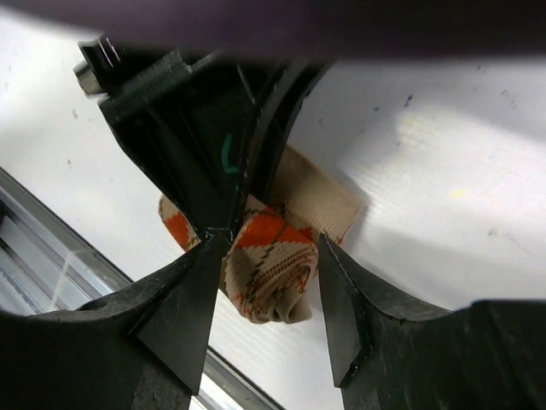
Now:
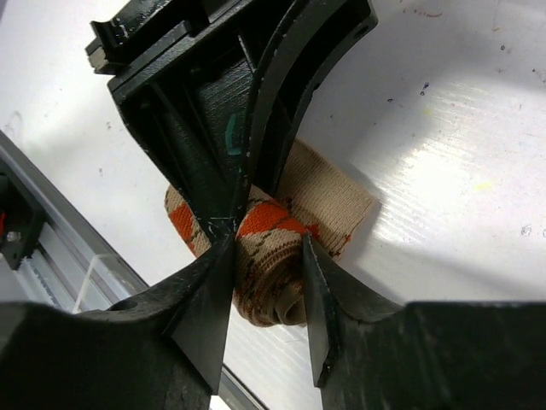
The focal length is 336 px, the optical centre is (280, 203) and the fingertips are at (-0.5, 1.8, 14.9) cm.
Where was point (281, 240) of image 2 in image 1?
[285, 253]
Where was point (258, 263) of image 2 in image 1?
[262, 274]
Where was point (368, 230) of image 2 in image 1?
[357, 230]
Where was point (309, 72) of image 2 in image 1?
[302, 85]
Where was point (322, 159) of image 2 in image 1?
[313, 166]
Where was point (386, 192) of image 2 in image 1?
[373, 196]
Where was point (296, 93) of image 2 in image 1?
[289, 106]
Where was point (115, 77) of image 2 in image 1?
[108, 99]
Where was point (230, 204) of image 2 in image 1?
[227, 216]
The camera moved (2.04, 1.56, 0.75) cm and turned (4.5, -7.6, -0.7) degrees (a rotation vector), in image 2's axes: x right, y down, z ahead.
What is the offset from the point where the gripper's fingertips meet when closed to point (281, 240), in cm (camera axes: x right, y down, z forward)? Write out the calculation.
Same point in image 1: (285, 253)
Lens distortion: small
Without the rotation = (285, 253) rotated by (-4.5, 7.6, 0.7) degrees = (330, 281)
Shift in x = 330 - 281 = 49 px
Pixels from centre = 330 - 280 = 50 px
Depth = (focal length * move right - pixels from centre * move ahead) / shift = (336 * 2.04 - 50 * 0.75) / 49 = (685.44 - 37.5) / 49 = 647.94 / 49 = 13.2 cm
Right of the camera = (x - centre x) * depth / focal length = (281 - 280) * 13.2 / 336 = 0.0 cm
Down from the camera = (y - centre y) * depth / focal length = (240 - 203) * 13.2 / 336 = 1.5 cm
From the fingertips = (right, down, depth) - fingertips = (0.0, 1.5, 13.2) - (-0.5, 1.8, 14.9) = (0.5, -0.3, -1.7) cm
Between the fingers? maybe
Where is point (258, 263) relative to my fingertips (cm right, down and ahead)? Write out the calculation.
Same point in image 1: (262, 274)
Lens distortion: small
Without the rotation = (262, 274) rotated by (-4.5, 7.6, 0.7) degrees = (306, 302)
Shift in x = 306 - 258 = 48 px
Pixels from centre = 306 - 280 = 26 px
Depth = (focal length * move right - pixels from centre * move ahead) / shift = (336 * 2.04 - 26 * 0.75) / 48 = (685.44 - 19.5) / 48 = 665.94 / 48 = 13.9 cm
Right of the camera = (x - centre x) * depth / focal length = (258 - 280) * 13.9 / 336 = -0.9 cm
Down from the camera = (y - centre y) * depth / focal length = (263 - 203) * 13.9 / 336 = 2.5 cm
From the fingertips = (right, down, depth) - fingertips = (-0.9, 2.5, 13.9) - (-0.5, 1.8, 14.9) = (-0.4, 0.7, -1.0) cm
Between the fingers? yes
